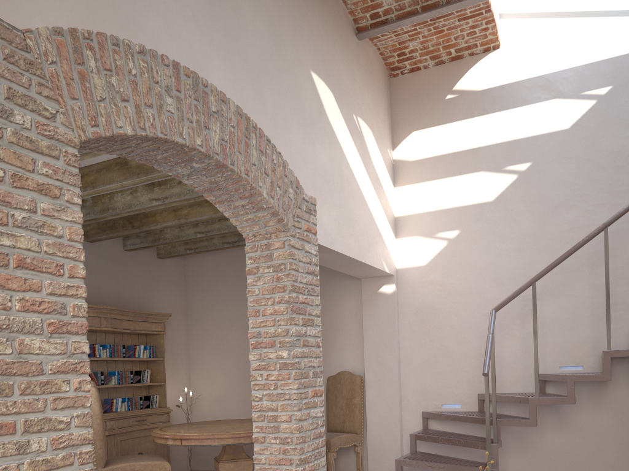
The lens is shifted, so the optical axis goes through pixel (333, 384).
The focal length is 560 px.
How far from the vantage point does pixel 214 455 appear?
23.7 feet

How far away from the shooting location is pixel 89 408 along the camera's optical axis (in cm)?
237

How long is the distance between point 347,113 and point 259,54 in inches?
56.4

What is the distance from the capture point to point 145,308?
261 inches

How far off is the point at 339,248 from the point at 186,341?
329 centimetres

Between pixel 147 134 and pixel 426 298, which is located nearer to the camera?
pixel 147 134

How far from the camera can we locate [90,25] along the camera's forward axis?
7.99 feet

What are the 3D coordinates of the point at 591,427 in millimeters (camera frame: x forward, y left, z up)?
(5270, -2446, -409)

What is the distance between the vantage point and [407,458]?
5.17 meters

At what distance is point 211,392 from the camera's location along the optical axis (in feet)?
23.6

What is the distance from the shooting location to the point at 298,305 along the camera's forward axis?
13.3 feet

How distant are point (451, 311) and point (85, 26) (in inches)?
165

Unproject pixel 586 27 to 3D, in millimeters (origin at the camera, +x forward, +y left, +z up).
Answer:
(5167, -2347, 3310)

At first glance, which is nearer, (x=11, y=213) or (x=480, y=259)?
(x=11, y=213)

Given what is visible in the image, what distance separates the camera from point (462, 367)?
19.0 ft

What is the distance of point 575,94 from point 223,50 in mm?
3577

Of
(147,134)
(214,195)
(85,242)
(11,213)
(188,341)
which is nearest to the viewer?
(11,213)

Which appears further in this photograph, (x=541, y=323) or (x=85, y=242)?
(x=85, y=242)

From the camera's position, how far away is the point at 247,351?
6933 millimetres

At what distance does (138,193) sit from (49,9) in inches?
103

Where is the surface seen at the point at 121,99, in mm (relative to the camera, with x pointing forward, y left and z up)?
(2571, 979, 1315)

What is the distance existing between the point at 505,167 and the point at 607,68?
1.17 metres

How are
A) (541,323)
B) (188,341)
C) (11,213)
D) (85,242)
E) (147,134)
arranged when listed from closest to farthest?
1. (11,213)
2. (147,134)
3. (541,323)
4. (85,242)
5. (188,341)
